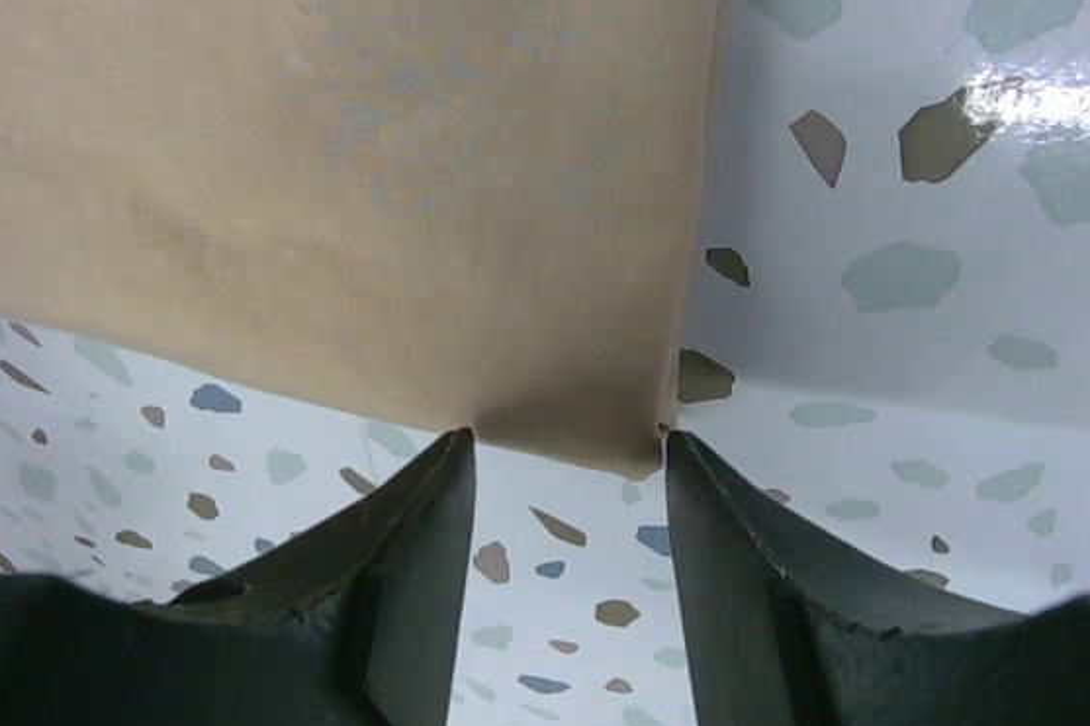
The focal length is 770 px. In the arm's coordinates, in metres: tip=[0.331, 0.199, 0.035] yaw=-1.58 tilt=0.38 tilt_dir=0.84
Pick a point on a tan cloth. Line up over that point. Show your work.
Tan cloth: pixel (335, 139)
Where the gripper would land: (581, 419)
Error right in the image ≈ -0.046 m
Error up in the image ≈ 0.054 m
Image right, in the arm's axes = (cos(yaw), sin(yaw)) = (cos(-1.58), sin(-1.58)) = (-0.009, -1.000)
Image up, in the arm's axes = (-sin(yaw), cos(yaw)) = (1.000, -0.009)
Move = error right × image right + error up × image up = -0.046 × (-0.009, -1.000) + 0.054 × (1.000, -0.009) = (0.054, 0.046) m
Goal = tip + move = (0.331, 0.199) + (0.054, 0.046) = (0.385, 0.245) m
Distance to move = √(0.054² + 0.046²) = 0.071 m
Lined up before moving (within 0.02 m)? 0.071 ≥ 0.02, so no
